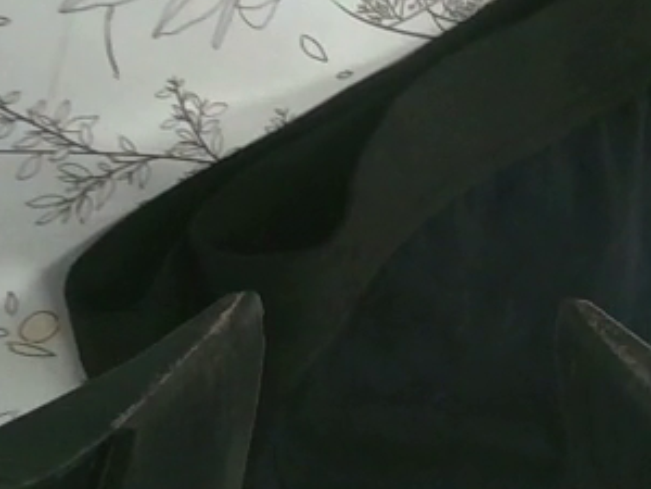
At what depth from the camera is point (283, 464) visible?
0.225 meters

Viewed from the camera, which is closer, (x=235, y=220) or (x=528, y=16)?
(x=235, y=220)

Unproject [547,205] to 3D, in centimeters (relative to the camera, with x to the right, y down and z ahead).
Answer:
(6.4, -1.1, 23.8)

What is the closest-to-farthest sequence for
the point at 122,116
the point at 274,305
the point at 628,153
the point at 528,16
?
the point at 122,116 < the point at 274,305 < the point at 528,16 < the point at 628,153

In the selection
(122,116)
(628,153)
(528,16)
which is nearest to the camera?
(122,116)

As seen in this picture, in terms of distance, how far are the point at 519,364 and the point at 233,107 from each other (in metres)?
0.145

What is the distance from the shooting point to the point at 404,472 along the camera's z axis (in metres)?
0.271

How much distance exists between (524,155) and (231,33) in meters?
0.092

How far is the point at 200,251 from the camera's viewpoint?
0.167 meters

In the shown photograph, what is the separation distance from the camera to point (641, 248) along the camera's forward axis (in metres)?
0.282

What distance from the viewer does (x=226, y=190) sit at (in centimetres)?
17.2

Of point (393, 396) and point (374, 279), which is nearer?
point (374, 279)

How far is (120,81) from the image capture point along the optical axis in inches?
6.07

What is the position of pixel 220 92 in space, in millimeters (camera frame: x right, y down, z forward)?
(-20, -30, 168)

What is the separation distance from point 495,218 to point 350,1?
8.0cm

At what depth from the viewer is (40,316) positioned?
0.551ft

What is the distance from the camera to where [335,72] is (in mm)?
183

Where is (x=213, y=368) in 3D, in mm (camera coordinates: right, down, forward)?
(-15, 17, 117)

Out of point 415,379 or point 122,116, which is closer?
point 122,116

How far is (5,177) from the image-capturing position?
0.150 m

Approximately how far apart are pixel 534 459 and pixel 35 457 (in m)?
0.266

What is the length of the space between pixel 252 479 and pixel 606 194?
0.129 meters
